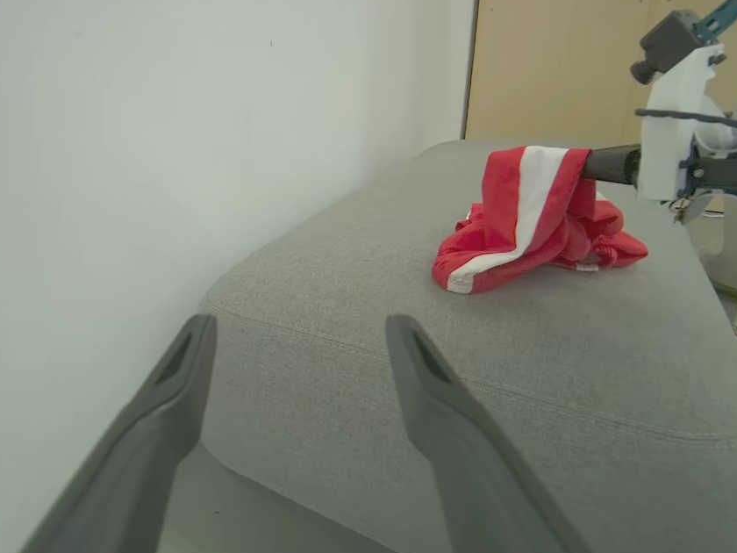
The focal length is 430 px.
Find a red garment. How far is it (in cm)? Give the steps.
Location: (539, 222)
Opposite edges: (519, 147), (540, 264)
Size in the image = √((540 - 519)² + (264 - 147)²) = 119 px
Actual size ≈ 10.5 cm
Distance from the camera = focal length × actual size / size in the image = 430 × 10.5 / 119 = 37.9 cm
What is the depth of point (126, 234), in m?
0.53
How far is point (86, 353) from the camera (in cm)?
51.3
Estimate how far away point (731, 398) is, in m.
0.29
